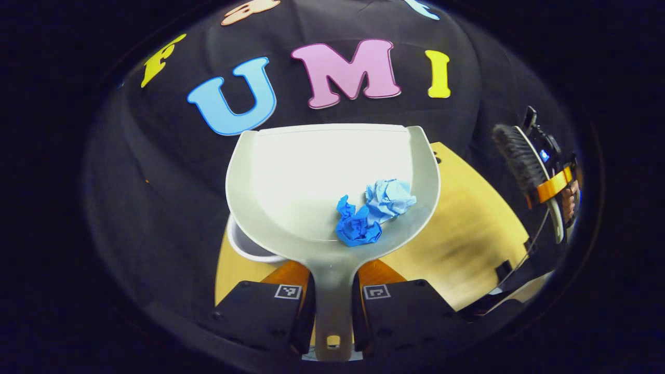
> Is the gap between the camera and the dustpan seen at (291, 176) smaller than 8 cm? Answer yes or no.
No.
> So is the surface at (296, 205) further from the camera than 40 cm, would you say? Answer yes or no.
No.
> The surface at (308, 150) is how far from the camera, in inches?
Roughly 6.0 in.
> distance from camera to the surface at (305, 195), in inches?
Roughly 5.9 in.
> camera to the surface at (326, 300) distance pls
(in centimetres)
Roughly 9.1 cm.
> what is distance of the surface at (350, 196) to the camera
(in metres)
Roughly 0.149 m.
